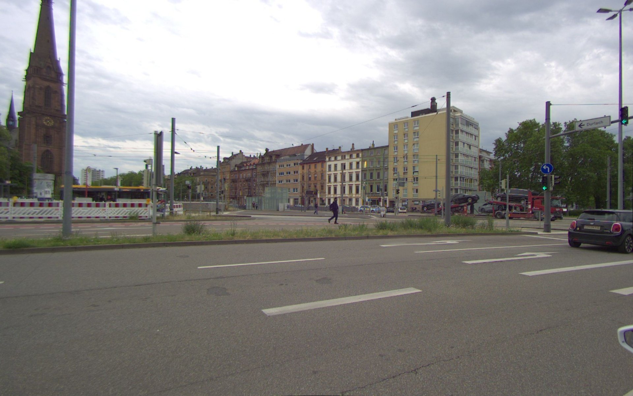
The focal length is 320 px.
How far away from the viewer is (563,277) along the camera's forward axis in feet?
21.7

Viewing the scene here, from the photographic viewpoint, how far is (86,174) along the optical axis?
23.2 meters

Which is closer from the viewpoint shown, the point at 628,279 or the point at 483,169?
the point at 628,279

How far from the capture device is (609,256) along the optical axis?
946 cm

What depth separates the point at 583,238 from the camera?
36.3 ft

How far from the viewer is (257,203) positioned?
61759 millimetres

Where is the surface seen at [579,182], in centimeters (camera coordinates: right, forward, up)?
(5378, 6709, 356)

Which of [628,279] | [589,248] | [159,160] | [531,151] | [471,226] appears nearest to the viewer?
[628,279]

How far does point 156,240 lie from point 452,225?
12.4 metres

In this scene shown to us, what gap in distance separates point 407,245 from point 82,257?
8578mm

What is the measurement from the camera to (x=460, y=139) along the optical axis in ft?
257

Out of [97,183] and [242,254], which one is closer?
[242,254]

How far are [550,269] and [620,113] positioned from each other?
1380 cm

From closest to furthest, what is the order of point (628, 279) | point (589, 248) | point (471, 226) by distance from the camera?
point (628, 279) → point (589, 248) → point (471, 226)

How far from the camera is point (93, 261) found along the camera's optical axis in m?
6.74

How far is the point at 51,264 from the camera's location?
6.38 meters

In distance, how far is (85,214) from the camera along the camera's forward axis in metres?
18.5

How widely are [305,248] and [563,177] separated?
84401 millimetres

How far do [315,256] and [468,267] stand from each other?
353cm

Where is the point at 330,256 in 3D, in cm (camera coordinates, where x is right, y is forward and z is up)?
(28, 805, -133)

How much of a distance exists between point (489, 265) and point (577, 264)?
2.53 meters

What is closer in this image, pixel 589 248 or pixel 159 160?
pixel 159 160

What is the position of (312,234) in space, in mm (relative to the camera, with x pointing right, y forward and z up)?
(-247, 11619, -1166)
